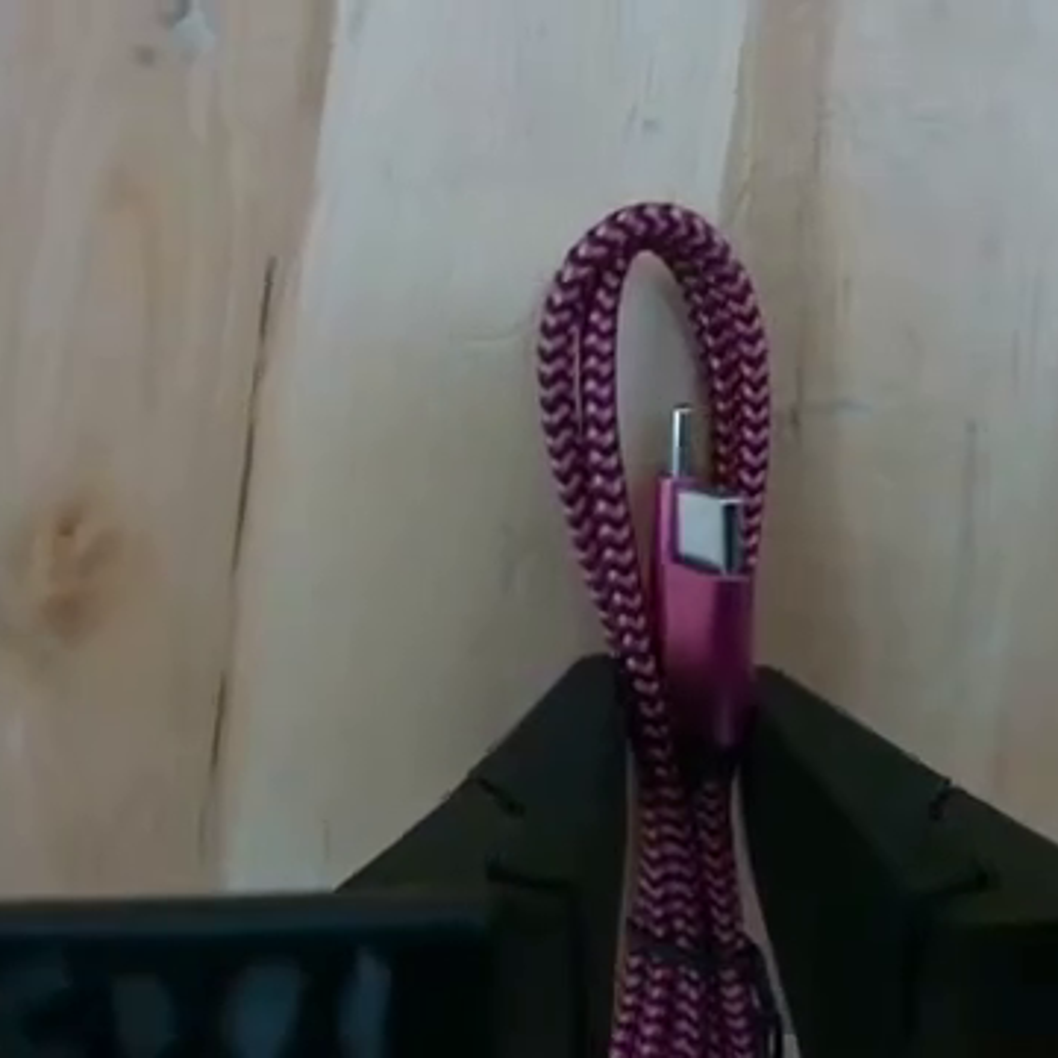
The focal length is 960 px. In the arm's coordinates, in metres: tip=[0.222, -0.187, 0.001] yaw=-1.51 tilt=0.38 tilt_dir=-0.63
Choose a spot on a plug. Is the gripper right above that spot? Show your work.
Plug: at (700, 601)
Where the gripper would land: (687, 703)
Gap right in the picture: about -0.005 m
Gap up in the picture: about 0.013 m
Picture right, in the arm's axes = (cos(yaw), sin(yaw)) = (cos(-1.51), sin(-1.51)) = (0.061, -0.998)
Picture up, in the arm's axes = (-sin(yaw), cos(yaw)) = (0.998, 0.061)
Move = gap right * picture right + gap up * picture up = -0.005 * (0.061, -0.998) + 0.013 * (0.998, 0.061) = (0.013, 0.006) m
New position = tip + move = (0.222, -0.187) + (0.013, 0.006) = (0.235, -0.181) m
Distance to move = sqrt(0.013^2 + 0.006^2) = 0.014 m
Lined up (within 0.02 m)? 0.014 < 0.02, so yes
